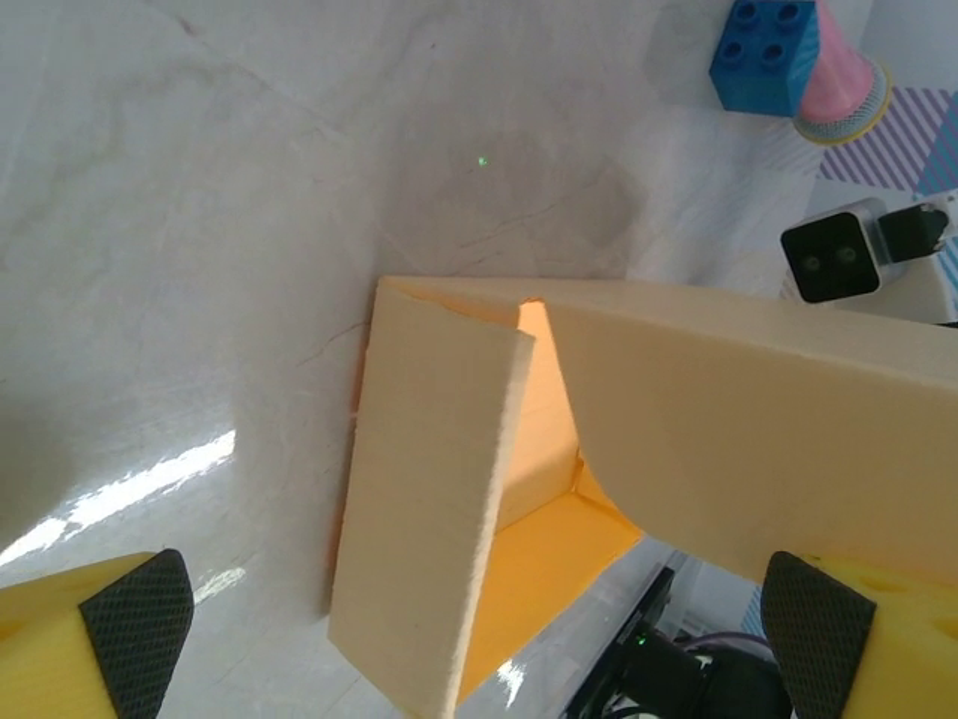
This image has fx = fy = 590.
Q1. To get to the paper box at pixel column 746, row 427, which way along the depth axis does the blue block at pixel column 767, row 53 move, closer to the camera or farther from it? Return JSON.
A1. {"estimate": "closer"}

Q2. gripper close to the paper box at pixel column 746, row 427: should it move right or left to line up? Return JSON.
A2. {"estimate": "right"}

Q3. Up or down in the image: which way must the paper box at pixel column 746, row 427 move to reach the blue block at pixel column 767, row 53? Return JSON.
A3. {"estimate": "up"}

